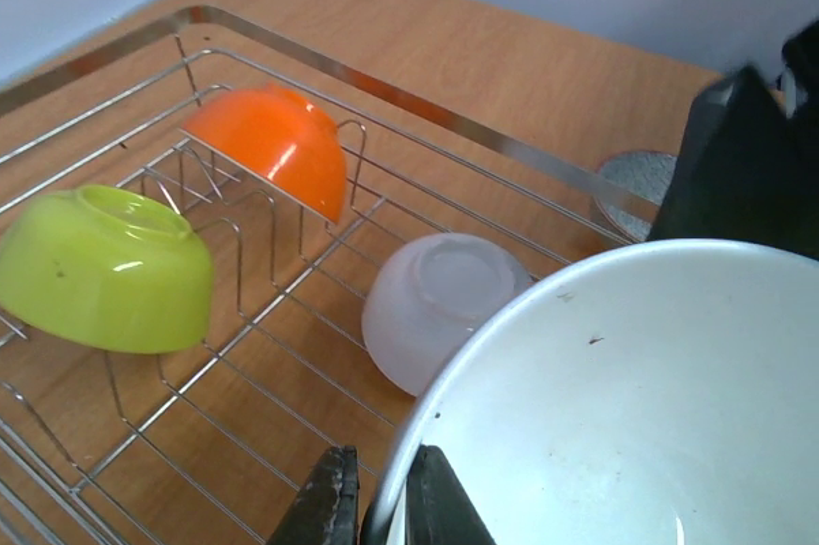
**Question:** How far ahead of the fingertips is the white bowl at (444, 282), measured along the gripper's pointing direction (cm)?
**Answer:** 20.3cm.

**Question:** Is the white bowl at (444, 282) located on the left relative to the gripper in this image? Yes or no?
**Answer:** No.

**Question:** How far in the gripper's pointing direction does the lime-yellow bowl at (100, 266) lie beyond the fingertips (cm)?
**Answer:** 14.7cm.

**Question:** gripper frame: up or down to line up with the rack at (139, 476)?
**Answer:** Down.

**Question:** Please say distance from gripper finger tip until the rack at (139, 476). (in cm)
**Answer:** 25.5cm.

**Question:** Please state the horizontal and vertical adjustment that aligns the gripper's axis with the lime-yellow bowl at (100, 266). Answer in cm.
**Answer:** 12.9cm to the left, 2.4cm down.

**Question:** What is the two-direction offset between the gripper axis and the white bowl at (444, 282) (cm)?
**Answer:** 3.4cm to the right, 5.7cm down.

